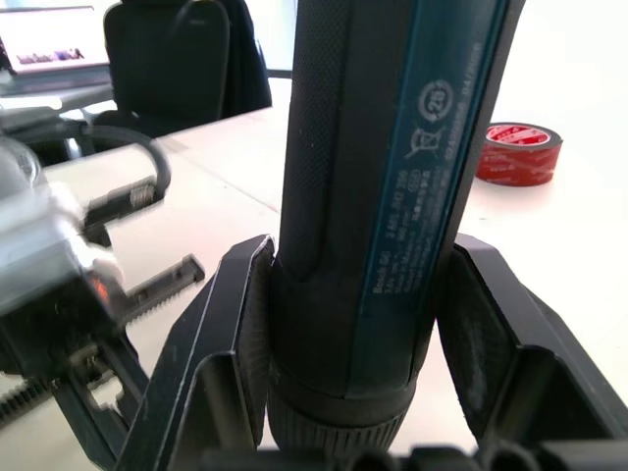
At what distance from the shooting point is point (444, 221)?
67 millimetres

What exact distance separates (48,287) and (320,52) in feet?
0.429

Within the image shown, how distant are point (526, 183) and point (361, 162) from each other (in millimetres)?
417

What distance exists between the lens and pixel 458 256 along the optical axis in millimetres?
74

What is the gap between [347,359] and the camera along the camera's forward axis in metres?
0.076

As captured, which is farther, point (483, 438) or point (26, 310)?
point (26, 310)

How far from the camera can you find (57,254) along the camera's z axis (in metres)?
0.125

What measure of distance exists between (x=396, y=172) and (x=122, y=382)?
0.148m

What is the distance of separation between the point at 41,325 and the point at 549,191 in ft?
1.378

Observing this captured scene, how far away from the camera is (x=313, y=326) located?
75mm

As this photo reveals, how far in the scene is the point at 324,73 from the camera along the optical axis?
2.37 inches

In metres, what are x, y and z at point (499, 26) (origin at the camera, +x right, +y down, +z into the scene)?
(0.028, -0.031, 0.057)

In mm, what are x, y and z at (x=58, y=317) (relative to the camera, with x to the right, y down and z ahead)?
(-96, 32, 143)

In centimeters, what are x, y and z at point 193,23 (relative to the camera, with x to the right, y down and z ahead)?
(-29.5, -51.4, 93.5)

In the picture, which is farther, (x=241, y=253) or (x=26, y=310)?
(x=26, y=310)

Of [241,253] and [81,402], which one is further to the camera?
[81,402]

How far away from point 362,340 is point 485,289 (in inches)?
0.95

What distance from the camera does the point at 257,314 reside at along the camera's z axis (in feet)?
0.243

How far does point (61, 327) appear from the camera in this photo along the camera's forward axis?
0.473 ft

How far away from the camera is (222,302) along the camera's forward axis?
0.220ft

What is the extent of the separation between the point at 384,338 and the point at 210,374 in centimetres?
3.3
